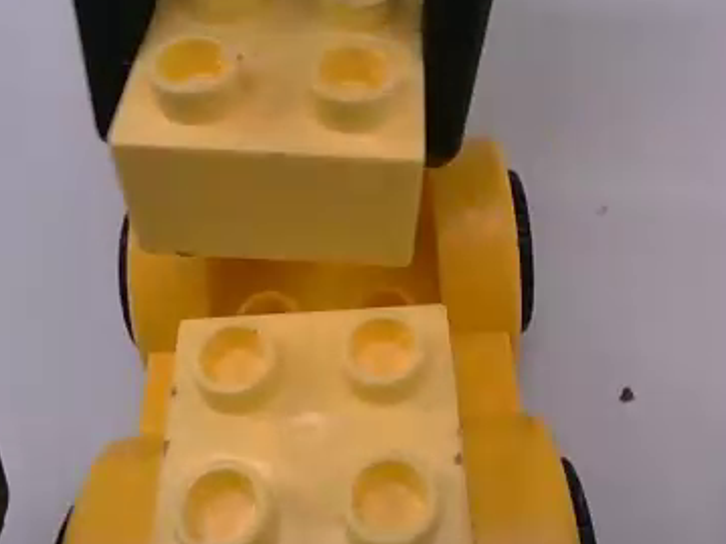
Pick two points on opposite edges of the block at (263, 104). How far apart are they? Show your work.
Real size ~ 3.1 cm
Edge pixels: (122, 97), (423, 113)
Size in the image = sqrt((423 - 122)**2 + (113 - 97)**2) = 301 px
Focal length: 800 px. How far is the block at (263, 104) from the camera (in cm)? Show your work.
Depth = focal length * real size / size in the image = 800 * 3.1 / 301 = 8.2 cm
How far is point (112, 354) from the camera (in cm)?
13.4
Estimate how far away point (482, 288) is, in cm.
11.0
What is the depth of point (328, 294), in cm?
11.3
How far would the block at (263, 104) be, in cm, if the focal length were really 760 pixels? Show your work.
Depth = focal length * real size / size in the image = 760 * 3.1 / 301 = 7.8 cm
